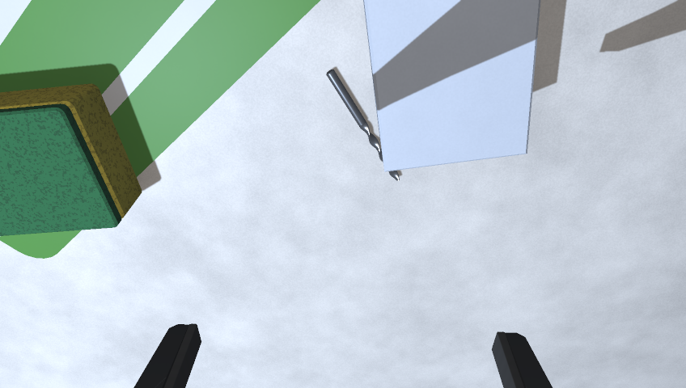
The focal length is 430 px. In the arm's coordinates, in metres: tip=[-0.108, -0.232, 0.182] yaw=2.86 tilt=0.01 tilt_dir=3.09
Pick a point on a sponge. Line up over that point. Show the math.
Sponge: at (61, 162)
Where the gripper would land: (347, 121)
Error right in the picture ≈ -0.122 m
Error up in the picture ≈ -0.008 m
Picture right, in the arm's axes = (cos(yaw), sin(yaw)) = (cos(2.86), sin(2.86)) = (-0.961, 0.278)
Picture up, in the arm's axes = (-sin(yaw), cos(yaw)) = (-0.278, -0.961)
Move = error right · picture right + error up · picture up = -0.122 · (-0.961, 0.278) + (-0.008) · (-0.278, -0.961) = (0.119, -0.026) m
New position = tip + move = (-0.108, -0.232) + (0.119, -0.026) = (0.011, -0.258) m
Distance to move = √(0.119² + (-0.026)²) = 0.122 m
Lined up to begin with (within 0.02 m)? 0.122 ≥ 0.02, so no
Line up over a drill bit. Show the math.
Drill bit: at (357, 115)
Where the gripper would land: (347, 121)
Error right in the picture ≈ 0.004 m
Error up in the picture ≈ 0.004 m
Picture right, in the arm's axes = (cos(yaw), sin(yaw)) = (cos(2.86), sin(2.86)) = (-0.961, 0.278)
Picture up, in the arm's axes = (-sin(yaw), cos(yaw)) = (-0.278, -0.961)
Move = error right · picture right + error up · picture up = 0.004 · (-0.961, 0.278) + 0.004 · (-0.278, -0.961) = (-0.005, -0.003) m
New position = tip + move = (-0.108, -0.232) + (-0.005, -0.003) = (-0.113, -0.235) m
Distance to move = √((-0.005)² + (-0.003)²) = 0.006 m
Lined up to begin with (within 0.02 m)? 0.006 < 0.02, so yes
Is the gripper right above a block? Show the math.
Block: at (451, 78)
Where the gripper would land: (347, 121)
Error right in the picture ≈ 0.035 m
Error up in the picture ≈ 0.036 m
Picture right, in the arm's axes = (cos(yaw), sin(yaw)) = (cos(2.86), sin(2.86)) = (-0.961, 0.278)
Picture up, in the arm's axes = (-sin(yaw), cos(yaw)) = (-0.278, -0.961)
Move = error right · picture right + error up · picture up = 0.035 · (-0.961, 0.278) + 0.036 · (-0.278, -0.961) = (-0.044, -0.025) m
New position = tip + move = (-0.108, -0.232) + (-0.044, -0.025) = (-0.152, -0.257) m
Distance to move = √((-0.044)² + (-0.025)²) = 0.051 m
Lined up (within 0.02 m)? 0.051 ≥ 0.02, so no
